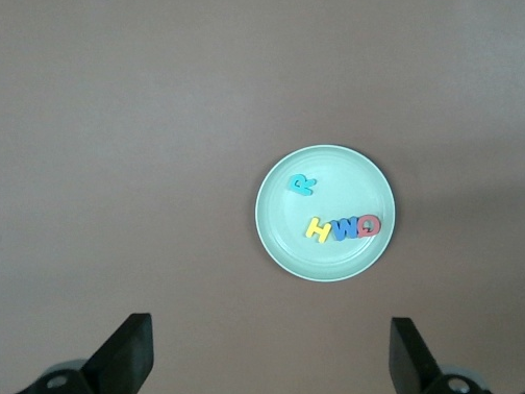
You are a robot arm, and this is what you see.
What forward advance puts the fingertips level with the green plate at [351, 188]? 17.0 in
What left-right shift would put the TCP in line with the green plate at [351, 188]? 3.5 in to the right
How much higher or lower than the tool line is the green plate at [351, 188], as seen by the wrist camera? 0.8 in up
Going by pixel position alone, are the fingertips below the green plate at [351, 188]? yes
